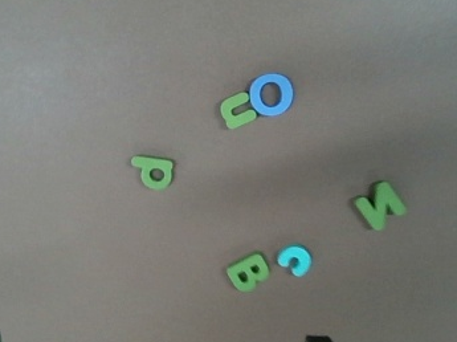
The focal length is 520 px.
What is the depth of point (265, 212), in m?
0.417
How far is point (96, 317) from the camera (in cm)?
43.3
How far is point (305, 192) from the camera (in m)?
0.414
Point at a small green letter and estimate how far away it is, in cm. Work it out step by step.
Pixel: (248, 272)
Endpoints: (232, 283), (265, 264)
Span in the image = sqrt((265 - 232)^2 + (283 - 264)^2) = 38 px
Actual span: about 3.1 cm
Depth = focal length * actual span / span in the image = 520 * 3.1 / 38 = 42.4 cm
